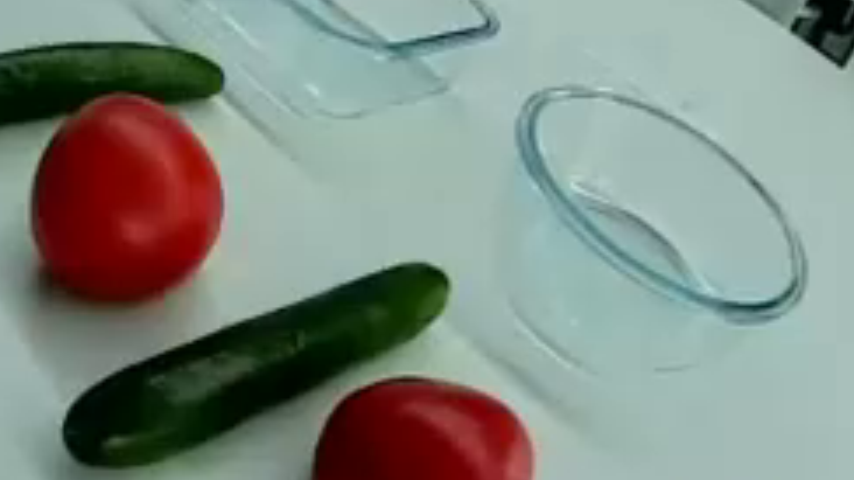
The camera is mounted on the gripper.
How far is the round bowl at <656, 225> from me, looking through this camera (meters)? 0.407
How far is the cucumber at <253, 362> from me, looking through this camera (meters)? 0.231
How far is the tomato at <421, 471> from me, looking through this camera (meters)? 0.189
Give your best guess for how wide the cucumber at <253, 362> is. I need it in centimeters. 3.0
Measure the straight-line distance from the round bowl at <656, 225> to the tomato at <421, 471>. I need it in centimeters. 28.0
